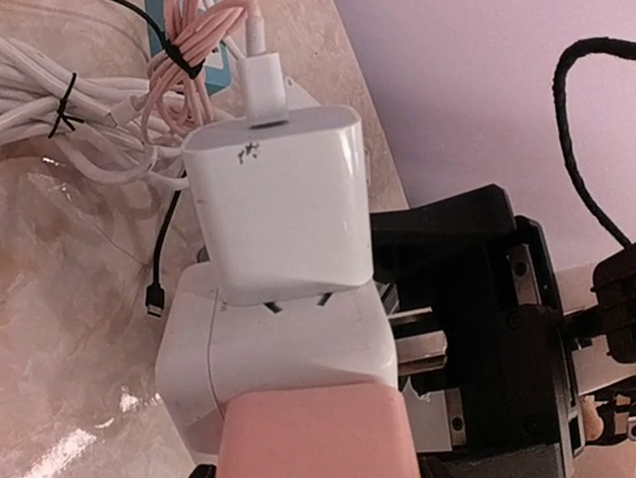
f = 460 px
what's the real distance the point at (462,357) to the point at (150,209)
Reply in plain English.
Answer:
Around 20.7 cm, point to point.
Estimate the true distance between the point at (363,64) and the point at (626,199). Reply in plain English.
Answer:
46.0 cm or so.
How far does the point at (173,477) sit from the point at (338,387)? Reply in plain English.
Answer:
Best guess: 21.4 cm.
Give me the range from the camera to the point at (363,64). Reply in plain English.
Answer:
Looks like 68.9 cm.
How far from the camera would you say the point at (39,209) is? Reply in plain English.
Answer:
Approximately 21.2 cm.
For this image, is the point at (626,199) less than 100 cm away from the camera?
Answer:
Yes.
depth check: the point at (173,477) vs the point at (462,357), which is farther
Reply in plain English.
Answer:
The point at (173,477), it's more distant.
